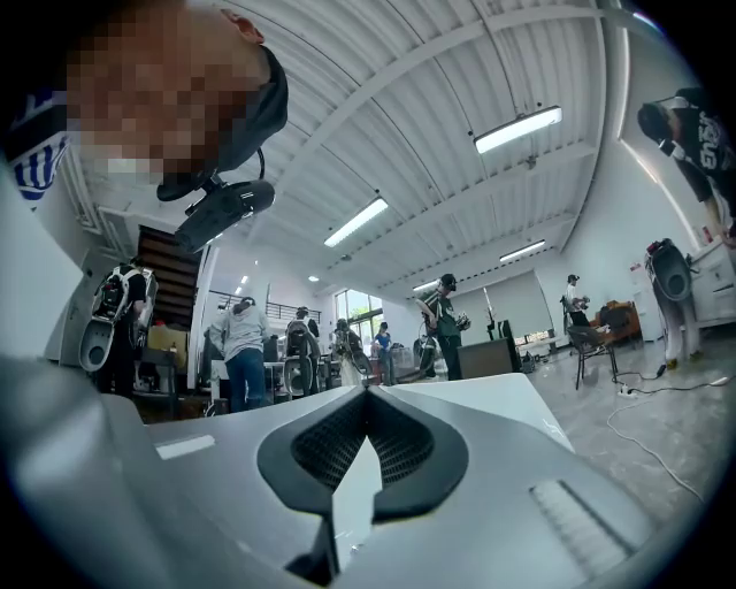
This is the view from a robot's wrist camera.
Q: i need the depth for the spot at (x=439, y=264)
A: About 431.3 centimetres.
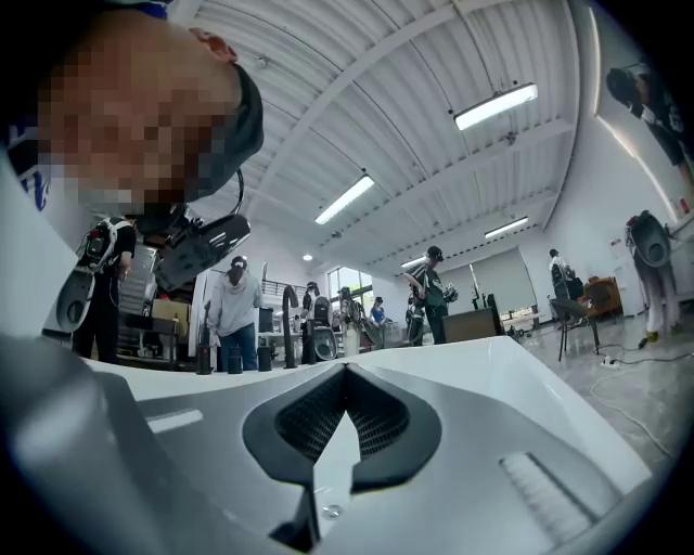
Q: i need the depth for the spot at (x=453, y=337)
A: About 133.5 centimetres.
